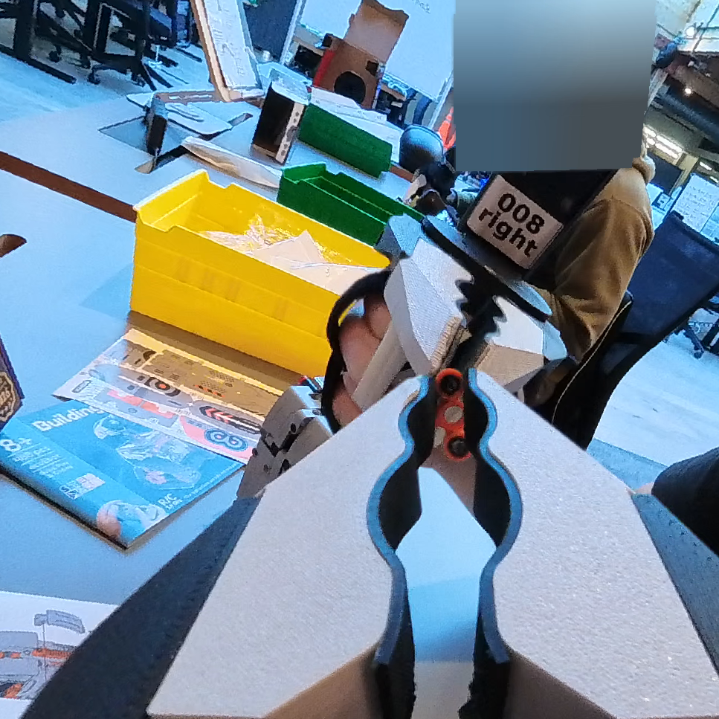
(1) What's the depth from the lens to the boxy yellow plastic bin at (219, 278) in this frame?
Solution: 0.606 m
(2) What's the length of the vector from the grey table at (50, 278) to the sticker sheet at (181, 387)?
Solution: 0.184 m
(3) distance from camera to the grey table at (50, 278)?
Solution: 0.632 m
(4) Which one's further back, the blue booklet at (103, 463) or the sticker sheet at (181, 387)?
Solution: The sticker sheet
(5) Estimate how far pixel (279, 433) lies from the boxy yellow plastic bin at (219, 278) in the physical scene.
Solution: 0.260 m
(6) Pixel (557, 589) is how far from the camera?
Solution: 0.072 m
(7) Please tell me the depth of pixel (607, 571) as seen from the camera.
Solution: 0.074 m
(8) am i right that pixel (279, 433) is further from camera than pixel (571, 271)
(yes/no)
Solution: No
